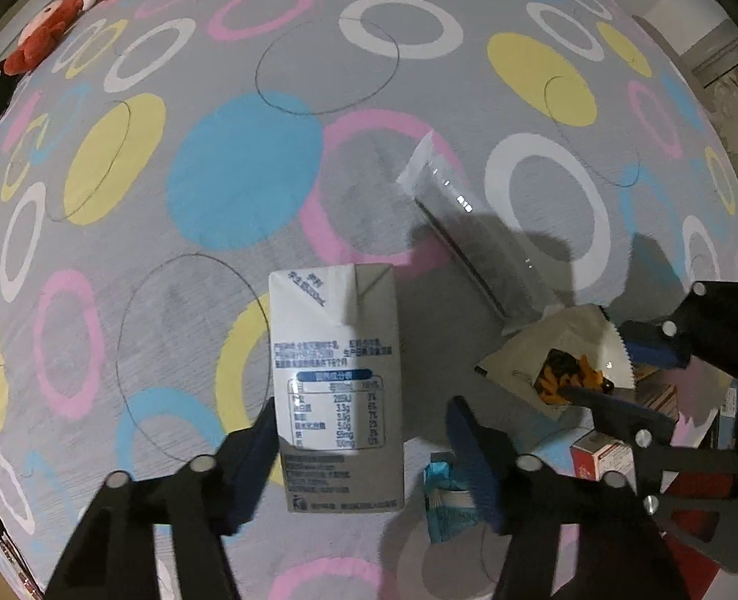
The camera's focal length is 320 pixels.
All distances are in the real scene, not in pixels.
Question: distance from the spot at pixel column 410, row 448 to the spot at pixel column 496, row 88? No need to be exact.
Answer: 10 inches

Question: Find the distance between the spot at pixel column 287, row 74 and the camera. No need to be exact.
Answer: 7 inches

Question: Tell me the distance from the viewpoint to the spot at pixel column 410, row 448. No need to be exact.
Answer: 6 inches

Question: Based on this photo, what's the distance between the spot at pixel column 397, row 519 and the spot at pixel column 287, row 74? No need to be exact.
Answer: 11 inches

Question: Distance, the spot at pixel column 235, row 340 to the spot at pixel column 406, row 380? No need to be exact.
Answer: 4 inches

Question: farther from camera: the spot at pixel column 461, row 442 or the spot at pixel column 397, row 519?
Answer: The spot at pixel column 397, row 519

